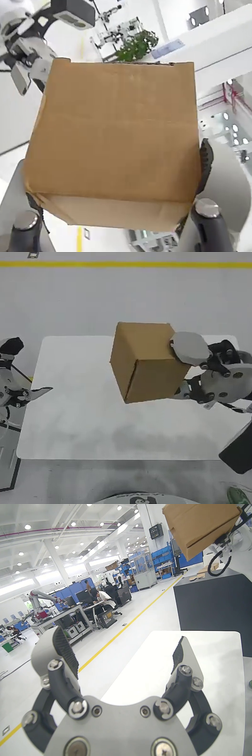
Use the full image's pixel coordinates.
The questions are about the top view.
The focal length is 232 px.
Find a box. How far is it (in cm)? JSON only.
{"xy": [116, 130], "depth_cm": 11.1}
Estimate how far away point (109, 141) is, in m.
0.109
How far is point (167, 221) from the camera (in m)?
0.116
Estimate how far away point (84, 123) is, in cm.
11.3
